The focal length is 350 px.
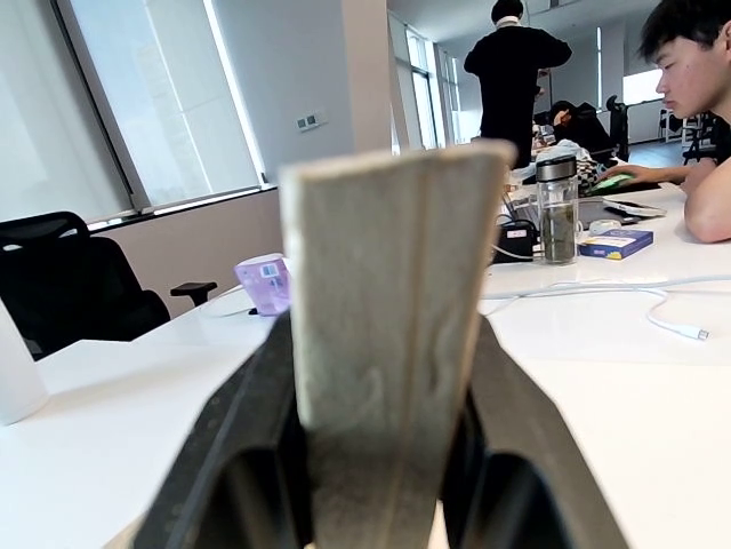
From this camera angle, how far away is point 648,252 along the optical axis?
0.589 meters

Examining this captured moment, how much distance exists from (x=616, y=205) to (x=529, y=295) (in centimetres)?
48.4

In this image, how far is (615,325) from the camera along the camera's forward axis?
0.412 metres

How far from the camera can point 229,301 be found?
2.709ft

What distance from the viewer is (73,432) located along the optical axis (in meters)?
0.432

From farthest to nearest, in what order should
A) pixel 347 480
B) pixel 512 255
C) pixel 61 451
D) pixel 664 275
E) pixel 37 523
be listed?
pixel 512 255
pixel 664 275
pixel 61 451
pixel 37 523
pixel 347 480

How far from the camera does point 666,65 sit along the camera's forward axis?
26.92 inches

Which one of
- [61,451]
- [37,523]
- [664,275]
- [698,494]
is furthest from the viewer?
[664,275]

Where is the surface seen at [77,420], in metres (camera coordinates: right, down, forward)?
(-0.392, 0.171, 0.459)

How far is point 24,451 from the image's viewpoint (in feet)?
1.361

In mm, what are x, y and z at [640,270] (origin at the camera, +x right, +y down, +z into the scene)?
(410, -32, 530)

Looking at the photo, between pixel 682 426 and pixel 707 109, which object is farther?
pixel 707 109

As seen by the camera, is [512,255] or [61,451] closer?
[61,451]

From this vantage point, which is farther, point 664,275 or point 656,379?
point 664,275

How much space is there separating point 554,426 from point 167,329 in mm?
804

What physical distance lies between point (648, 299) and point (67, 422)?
2.563ft

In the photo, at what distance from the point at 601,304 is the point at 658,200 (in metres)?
0.618

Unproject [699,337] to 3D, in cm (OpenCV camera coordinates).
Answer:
(33.8, 4.8, 35.5)

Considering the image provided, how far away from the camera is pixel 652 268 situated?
1.738 ft

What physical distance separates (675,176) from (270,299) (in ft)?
3.876

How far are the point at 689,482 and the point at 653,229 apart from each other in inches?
24.65

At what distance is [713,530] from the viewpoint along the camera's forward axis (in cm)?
19.4

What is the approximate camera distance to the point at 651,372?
1.070 feet
